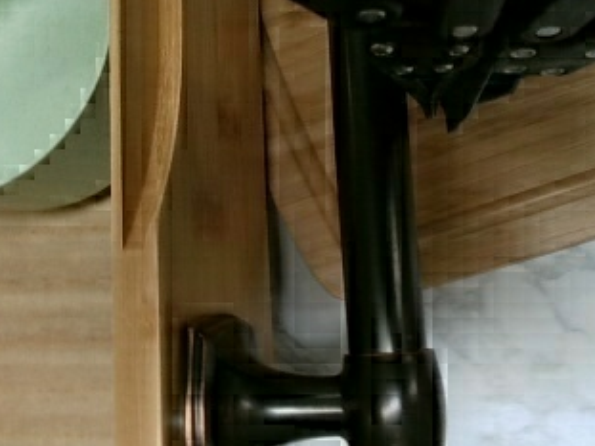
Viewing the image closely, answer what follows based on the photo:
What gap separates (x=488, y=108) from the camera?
0.234 metres

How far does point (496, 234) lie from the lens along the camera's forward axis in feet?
0.749

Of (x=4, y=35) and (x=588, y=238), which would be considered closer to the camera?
(x=588, y=238)

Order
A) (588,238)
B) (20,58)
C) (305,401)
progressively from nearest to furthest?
(305,401)
(588,238)
(20,58)

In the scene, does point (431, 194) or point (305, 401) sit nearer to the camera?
point (305, 401)

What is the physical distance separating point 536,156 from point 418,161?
1.81 inches

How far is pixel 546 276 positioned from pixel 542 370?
37 mm

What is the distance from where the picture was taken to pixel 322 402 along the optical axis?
13.3 cm

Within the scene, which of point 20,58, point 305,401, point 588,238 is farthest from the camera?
point 20,58

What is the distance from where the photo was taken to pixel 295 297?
25.5cm

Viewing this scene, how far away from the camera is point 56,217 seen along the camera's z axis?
0.867 feet

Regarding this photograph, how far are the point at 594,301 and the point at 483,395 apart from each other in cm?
5.7

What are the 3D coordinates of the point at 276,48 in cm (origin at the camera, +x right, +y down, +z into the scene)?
(-0.9, -7.5, 25.5)

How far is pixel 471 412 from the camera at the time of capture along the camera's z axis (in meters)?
0.234

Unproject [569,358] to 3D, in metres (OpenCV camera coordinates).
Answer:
(0.106, 0.053, 0.228)

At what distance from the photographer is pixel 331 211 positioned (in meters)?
0.243

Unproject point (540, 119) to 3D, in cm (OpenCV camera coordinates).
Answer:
(9.6, -4.1, 22.9)

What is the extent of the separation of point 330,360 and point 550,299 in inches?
3.66

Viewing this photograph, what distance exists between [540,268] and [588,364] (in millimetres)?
41

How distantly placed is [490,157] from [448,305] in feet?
0.205

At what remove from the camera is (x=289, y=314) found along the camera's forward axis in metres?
0.255

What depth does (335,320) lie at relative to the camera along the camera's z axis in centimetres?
25.0
